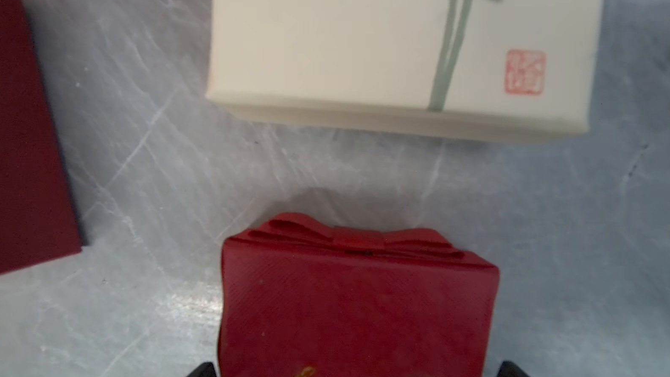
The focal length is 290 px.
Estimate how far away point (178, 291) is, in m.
0.107
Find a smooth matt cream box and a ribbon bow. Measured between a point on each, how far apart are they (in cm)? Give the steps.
Smooth matt cream box: at (454, 52), depth ≈ 6.3 cm
Ribbon bow: at (295, 229), depth ≈ 9.3 cm
Gap in the image plane ≈ 5.6 cm
Depth gap = 9.3 - 6.3 = 3.0 cm
Straight-line distance = sqrt(gap in the image plane^2 + depth gap^2) = sqrt(5.6^2 + 3.0^2) = 6.4 cm
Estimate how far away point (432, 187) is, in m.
0.104
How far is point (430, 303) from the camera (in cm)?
8.6
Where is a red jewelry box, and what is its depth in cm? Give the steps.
Location: (358, 313)
Edge pixels: (218, 343), (486, 347)
Span in pixels = sqrt((486 - 218)^2 + (347 - 343)^2) = 268 px
True span ≈ 8.2 cm
Depth = focal length * true span / span in pixels = 290 * 8.2 / 268 = 8.9 cm
